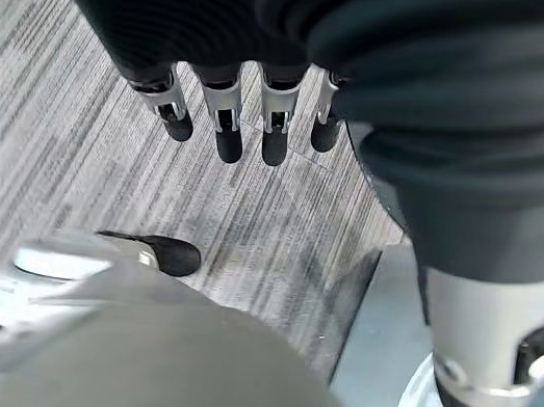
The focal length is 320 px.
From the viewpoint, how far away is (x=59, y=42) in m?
0.523

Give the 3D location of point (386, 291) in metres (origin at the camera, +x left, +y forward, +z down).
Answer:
(-0.205, 0.581, 0.158)

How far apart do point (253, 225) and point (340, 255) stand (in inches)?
7.56

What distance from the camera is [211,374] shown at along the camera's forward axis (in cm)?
11.6

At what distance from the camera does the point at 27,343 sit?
0.118 metres

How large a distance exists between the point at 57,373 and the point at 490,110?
0.459 ft

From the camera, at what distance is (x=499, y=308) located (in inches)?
2.40

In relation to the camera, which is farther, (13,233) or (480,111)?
(13,233)

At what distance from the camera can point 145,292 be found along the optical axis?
0.186 m

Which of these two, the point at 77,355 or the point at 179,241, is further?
the point at 179,241

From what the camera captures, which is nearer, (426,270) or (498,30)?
(498,30)

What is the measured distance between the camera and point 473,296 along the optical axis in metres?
0.062

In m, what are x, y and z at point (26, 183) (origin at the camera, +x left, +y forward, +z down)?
(0.378, 0.489, -0.031)

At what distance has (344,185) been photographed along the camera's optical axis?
667mm

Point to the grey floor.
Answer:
(17, 142)

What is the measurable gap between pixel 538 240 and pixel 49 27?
68.2 cm

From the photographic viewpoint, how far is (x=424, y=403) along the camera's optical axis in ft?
1.332

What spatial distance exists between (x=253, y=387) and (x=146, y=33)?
0.116m
